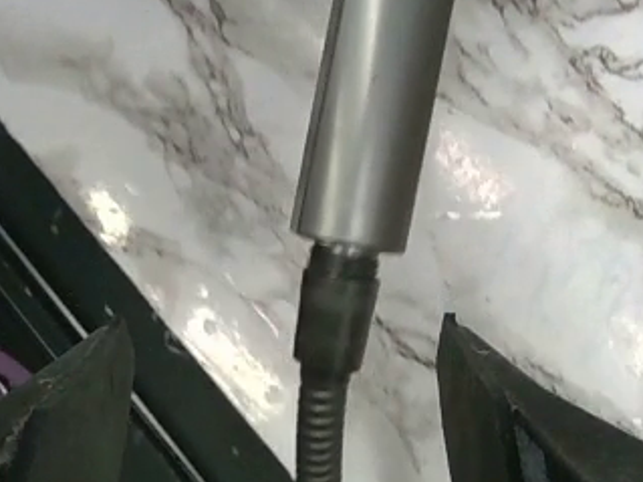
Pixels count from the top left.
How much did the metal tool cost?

Can't tell from the photo.

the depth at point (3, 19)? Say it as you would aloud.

Thirty-four centimetres.

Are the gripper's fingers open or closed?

The gripper's fingers are open.

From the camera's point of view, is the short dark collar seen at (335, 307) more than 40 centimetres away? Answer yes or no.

No.

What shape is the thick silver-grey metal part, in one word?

Cylindrical

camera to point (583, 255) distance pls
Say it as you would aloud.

Thirty-one centimetres.

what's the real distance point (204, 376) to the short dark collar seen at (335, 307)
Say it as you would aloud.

Fourteen centimetres.

